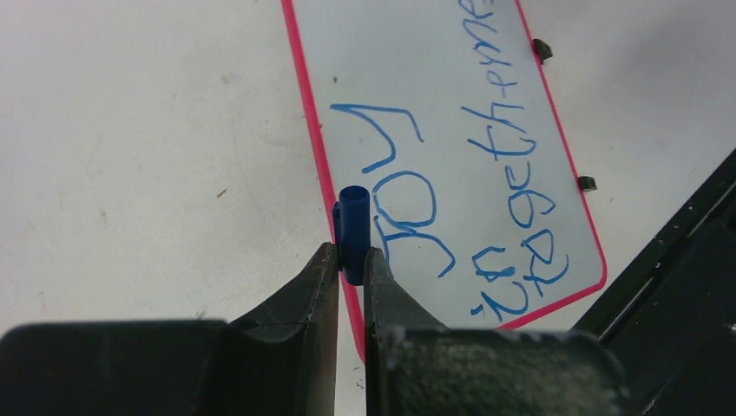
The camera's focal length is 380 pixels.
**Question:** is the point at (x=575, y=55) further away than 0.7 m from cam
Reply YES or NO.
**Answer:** NO

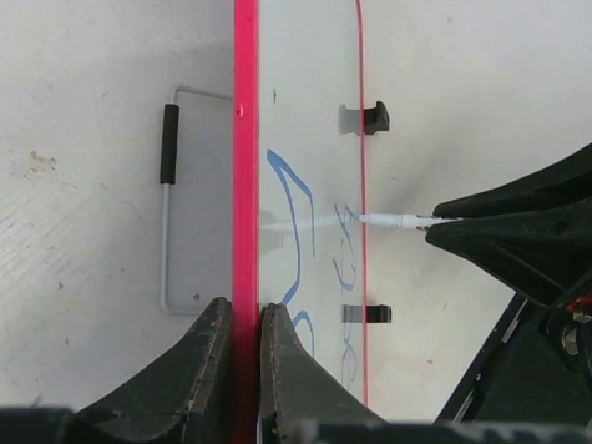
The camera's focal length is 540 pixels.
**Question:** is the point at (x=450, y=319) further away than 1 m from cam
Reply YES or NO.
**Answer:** NO

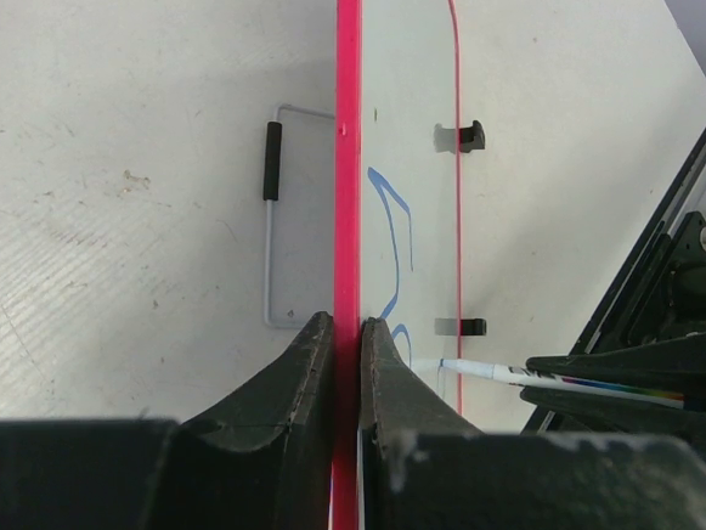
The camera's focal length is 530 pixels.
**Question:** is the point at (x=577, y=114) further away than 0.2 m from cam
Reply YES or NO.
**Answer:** YES

